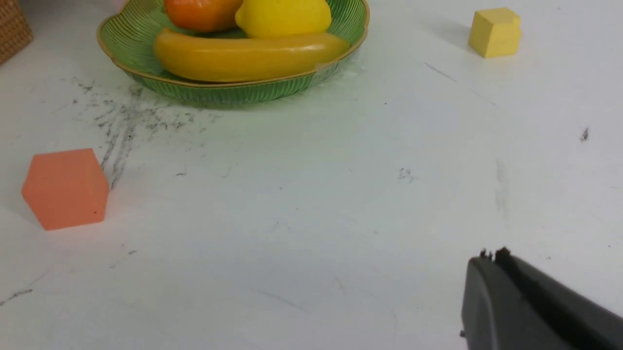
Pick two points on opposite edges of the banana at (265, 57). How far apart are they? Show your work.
Real size ~ 15.7 cm
Opposite edges: (155, 54), (334, 59)
Size in pixels = sqrt((334 - 155)**2 + (59 - 54)**2) = 179 px
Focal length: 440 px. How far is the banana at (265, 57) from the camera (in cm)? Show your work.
Distance from the camera = focal length * real size / size in pixels = 440 * 15.7 / 179 = 38.6 cm
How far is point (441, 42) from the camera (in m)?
0.455
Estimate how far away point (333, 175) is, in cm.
31.3
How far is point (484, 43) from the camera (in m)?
0.425
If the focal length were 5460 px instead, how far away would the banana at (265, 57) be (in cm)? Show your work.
Distance from the camera = focal length * real size / size in pixels = 5460 * 15.7 / 179 = 478.9 cm
